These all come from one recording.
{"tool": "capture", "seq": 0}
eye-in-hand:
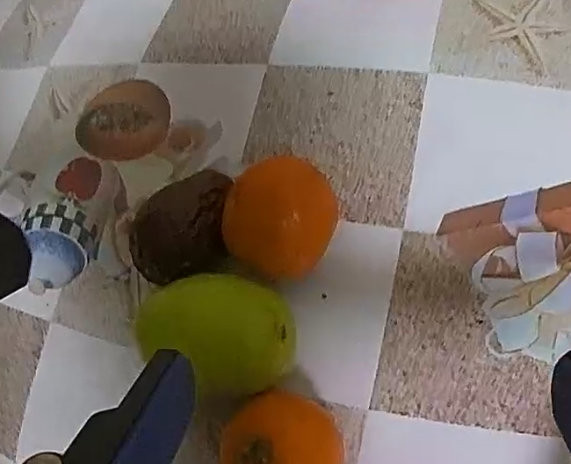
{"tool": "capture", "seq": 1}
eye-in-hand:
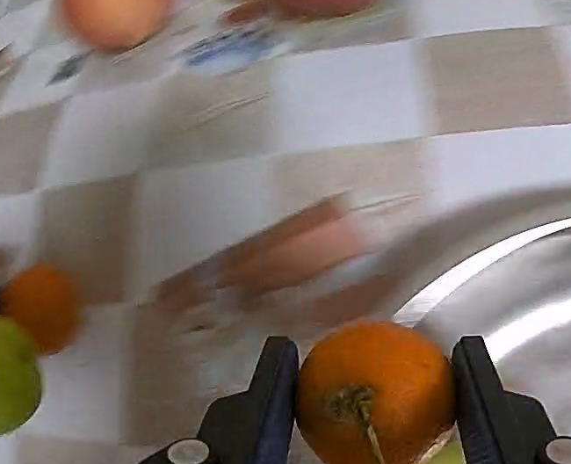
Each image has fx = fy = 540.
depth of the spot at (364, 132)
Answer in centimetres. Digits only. 22.1
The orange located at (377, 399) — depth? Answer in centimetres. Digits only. 9.7
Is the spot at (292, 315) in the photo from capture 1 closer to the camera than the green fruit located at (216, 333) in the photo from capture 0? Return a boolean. false
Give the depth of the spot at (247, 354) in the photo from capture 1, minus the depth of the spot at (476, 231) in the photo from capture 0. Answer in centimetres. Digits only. 3.5
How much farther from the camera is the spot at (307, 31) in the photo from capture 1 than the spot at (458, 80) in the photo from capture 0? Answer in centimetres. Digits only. 7.3
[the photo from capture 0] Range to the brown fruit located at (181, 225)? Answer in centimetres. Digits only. 17.1
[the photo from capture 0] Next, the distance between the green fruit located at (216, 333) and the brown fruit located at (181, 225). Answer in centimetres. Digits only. 4.0
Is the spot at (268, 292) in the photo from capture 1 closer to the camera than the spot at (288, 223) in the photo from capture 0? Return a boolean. false
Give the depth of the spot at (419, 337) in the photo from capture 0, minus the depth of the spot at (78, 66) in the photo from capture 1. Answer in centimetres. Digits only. -14.2
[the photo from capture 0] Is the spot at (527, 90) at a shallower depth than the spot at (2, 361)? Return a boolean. true
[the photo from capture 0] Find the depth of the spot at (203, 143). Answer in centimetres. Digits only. 21.4
